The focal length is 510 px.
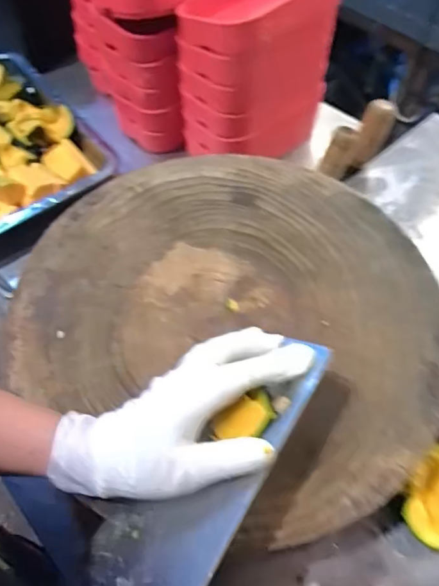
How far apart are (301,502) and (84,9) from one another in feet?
2.304

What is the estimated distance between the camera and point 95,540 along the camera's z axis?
0.364 meters

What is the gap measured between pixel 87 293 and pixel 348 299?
0.820 feet

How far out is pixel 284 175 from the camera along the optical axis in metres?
0.571

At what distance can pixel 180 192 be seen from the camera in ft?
1.821

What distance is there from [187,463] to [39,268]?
27.0 cm

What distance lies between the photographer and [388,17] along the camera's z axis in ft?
4.398

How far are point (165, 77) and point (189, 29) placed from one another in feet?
0.285

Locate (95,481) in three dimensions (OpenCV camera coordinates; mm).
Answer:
(-84, 127, 332)

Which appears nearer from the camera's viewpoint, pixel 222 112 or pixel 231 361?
pixel 231 361

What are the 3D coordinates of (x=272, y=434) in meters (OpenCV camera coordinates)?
(0.036, 0.098, 0.351)

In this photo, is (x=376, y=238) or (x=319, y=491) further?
(x=376, y=238)

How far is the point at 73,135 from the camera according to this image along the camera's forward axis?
724mm

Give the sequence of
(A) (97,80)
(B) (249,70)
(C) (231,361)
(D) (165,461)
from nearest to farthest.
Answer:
(D) (165,461)
(C) (231,361)
(B) (249,70)
(A) (97,80)

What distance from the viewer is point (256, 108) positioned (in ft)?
2.029

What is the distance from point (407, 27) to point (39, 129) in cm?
101.0

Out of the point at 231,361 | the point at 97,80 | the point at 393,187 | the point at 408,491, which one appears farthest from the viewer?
the point at 97,80

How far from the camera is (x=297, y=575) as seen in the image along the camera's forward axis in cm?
45.8

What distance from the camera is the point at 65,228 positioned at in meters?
0.523

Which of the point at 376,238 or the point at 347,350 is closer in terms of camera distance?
the point at 347,350

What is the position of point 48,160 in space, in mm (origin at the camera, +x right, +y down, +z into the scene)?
(-245, -189, 713)

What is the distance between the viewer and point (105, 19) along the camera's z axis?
63.4 cm

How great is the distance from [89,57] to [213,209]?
1.388 feet
